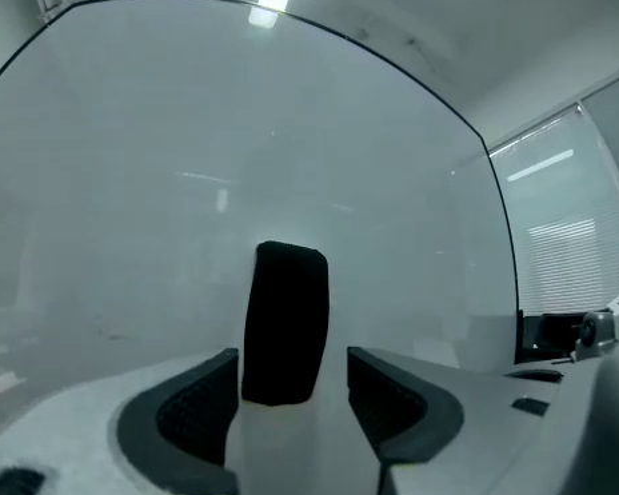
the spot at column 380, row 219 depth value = 8 in
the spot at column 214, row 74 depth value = 7 in
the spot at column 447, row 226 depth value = 11 in
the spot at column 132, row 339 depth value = 4 in
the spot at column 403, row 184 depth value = 9 in
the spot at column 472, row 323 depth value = 10 in
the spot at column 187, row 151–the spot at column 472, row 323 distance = 17 in
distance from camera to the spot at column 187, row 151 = 6 in
